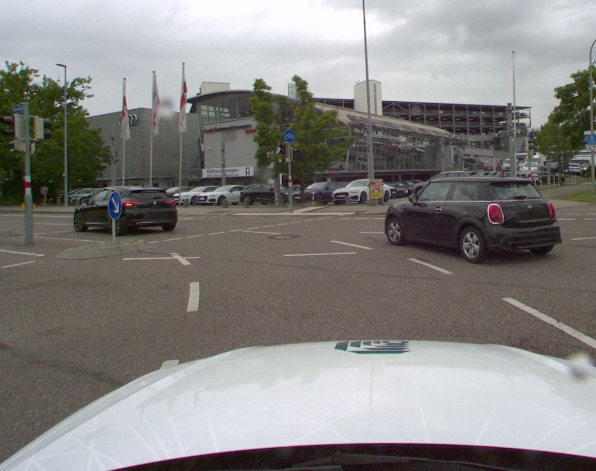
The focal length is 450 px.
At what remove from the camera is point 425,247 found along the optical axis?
29.1 ft

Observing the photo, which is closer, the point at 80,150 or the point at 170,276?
the point at 170,276

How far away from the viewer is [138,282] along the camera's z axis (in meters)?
7.30

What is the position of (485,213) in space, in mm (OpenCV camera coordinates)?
(2954, -317, 6729)

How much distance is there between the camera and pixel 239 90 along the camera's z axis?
161ft

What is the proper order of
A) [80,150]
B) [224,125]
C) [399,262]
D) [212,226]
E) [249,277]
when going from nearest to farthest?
[249,277] → [399,262] → [212,226] → [80,150] → [224,125]

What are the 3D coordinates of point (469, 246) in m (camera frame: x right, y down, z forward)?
(2.93, 0.20, 7.38)

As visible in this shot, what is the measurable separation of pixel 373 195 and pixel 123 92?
2057cm

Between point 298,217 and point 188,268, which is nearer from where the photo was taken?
point 188,268

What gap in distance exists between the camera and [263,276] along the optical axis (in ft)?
23.3

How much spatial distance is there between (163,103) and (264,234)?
69.1 feet

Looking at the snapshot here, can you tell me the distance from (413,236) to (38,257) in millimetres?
7834

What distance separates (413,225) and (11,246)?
32.6ft

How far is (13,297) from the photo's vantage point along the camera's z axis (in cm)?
709

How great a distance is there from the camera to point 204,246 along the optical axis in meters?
10.9

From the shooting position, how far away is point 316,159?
75.9 feet

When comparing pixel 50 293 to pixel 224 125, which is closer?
pixel 50 293

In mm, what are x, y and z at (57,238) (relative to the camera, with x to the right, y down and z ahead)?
(-6643, -31, 14101)

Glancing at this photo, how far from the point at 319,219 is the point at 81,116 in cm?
2989

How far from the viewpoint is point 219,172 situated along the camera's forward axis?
52253 millimetres

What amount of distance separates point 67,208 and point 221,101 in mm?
26840

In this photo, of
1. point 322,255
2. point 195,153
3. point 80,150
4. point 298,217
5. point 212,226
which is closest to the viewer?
point 322,255

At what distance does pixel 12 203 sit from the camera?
43473 millimetres
